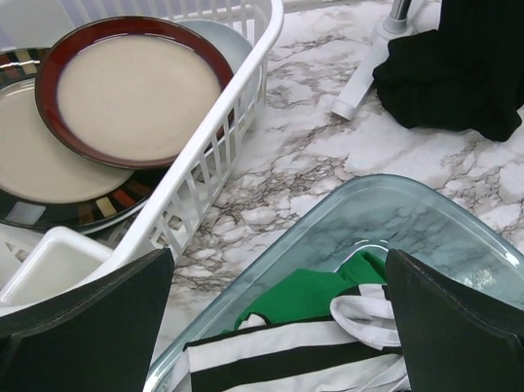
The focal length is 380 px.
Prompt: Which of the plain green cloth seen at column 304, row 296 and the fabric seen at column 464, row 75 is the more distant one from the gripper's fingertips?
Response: fabric

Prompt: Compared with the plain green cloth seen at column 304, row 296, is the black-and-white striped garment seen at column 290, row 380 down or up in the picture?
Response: down

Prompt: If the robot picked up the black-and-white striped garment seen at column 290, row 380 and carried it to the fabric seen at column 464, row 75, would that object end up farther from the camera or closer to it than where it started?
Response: farther

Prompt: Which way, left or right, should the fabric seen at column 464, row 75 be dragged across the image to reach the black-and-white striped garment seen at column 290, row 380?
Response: left

